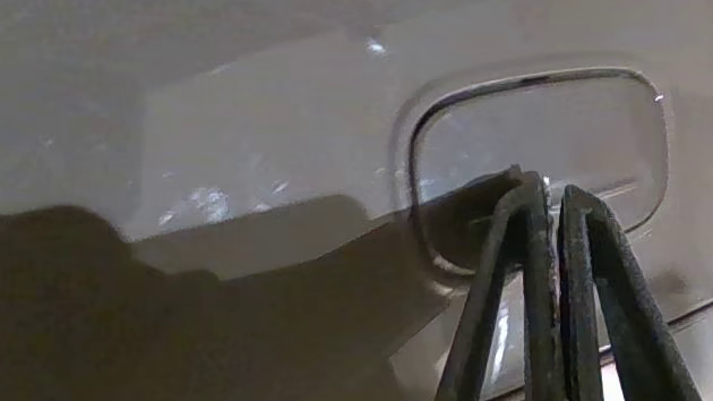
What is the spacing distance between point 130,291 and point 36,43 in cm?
3.6

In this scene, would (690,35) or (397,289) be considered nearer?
(397,289)

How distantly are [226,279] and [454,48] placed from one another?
55 mm

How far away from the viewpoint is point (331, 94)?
122 mm

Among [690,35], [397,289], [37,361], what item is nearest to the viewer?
[37,361]

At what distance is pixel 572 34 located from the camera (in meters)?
0.14

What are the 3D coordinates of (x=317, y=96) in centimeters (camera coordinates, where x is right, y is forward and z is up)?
(-0.6, 12.1, 1.6)

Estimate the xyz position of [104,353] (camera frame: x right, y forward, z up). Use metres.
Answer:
(-0.036, 0.111, -0.022)

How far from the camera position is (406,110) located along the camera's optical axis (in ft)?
0.42

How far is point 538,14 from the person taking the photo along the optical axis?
13.7 cm

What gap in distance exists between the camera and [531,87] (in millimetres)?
137

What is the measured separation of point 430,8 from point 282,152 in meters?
0.04

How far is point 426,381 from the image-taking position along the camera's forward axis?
0.13 m

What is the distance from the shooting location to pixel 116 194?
0.362 ft

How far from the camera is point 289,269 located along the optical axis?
12.1cm

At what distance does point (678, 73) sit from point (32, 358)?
0.434 ft

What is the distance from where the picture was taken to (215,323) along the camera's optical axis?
0.383 ft

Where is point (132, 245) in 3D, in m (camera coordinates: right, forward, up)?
(-0.031, 0.111, -0.007)

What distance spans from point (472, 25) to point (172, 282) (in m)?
0.07

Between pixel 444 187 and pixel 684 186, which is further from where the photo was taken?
pixel 684 186

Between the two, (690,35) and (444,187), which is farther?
(690,35)

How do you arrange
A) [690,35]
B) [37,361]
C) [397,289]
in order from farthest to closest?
[690,35], [397,289], [37,361]
